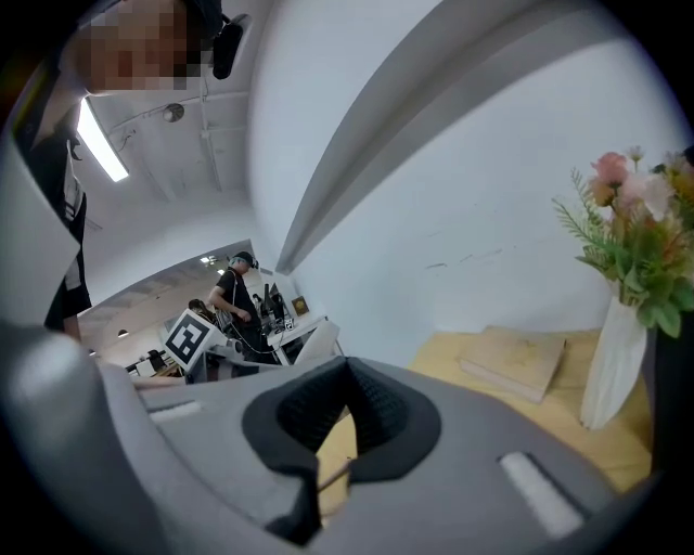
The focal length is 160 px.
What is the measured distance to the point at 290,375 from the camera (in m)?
0.078

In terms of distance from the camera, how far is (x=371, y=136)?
1.610ft

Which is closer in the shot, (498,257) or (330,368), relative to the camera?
(330,368)

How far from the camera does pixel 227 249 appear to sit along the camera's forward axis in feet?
7.944

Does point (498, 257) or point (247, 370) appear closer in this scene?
point (247, 370)

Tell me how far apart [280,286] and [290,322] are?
3.569ft

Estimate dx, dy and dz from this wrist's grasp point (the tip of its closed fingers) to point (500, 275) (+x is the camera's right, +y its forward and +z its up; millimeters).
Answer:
(427, 248, 53)

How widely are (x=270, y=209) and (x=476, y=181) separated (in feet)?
5.139

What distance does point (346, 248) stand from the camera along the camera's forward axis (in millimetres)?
921

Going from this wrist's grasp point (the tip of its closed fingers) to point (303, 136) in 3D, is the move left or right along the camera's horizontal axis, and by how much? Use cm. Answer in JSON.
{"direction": "left", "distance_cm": 18.6}

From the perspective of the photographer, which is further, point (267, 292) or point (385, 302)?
point (267, 292)

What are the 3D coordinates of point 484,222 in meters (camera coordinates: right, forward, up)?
(0.363, 0.351, 0.141)

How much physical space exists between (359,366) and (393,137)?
0.658 metres

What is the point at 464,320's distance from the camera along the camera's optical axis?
48.1 centimetres

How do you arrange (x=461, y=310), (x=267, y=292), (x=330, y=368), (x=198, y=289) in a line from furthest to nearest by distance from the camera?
(x=198, y=289), (x=267, y=292), (x=461, y=310), (x=330, y=368)

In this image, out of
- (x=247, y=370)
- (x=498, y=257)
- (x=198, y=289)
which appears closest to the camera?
(x=247, y=370)

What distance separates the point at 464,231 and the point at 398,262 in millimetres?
289

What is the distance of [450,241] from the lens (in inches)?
17.65

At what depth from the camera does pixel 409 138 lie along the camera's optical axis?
41.4 cm

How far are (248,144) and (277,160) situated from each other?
3.966 ft

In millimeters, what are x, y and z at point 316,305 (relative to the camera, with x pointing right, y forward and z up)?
(-356, 1801, -331)

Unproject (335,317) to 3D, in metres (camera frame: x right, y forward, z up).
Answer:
(-0.109, 1.434, -0.370)

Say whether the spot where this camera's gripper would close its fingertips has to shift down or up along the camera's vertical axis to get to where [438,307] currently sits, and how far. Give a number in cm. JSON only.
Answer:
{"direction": "down", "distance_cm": 6.4}

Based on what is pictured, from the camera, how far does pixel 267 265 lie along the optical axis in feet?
8.263

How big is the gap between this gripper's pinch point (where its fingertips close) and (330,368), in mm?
14

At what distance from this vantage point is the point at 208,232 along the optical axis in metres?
2.163

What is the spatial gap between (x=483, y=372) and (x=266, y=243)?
105.90 inches
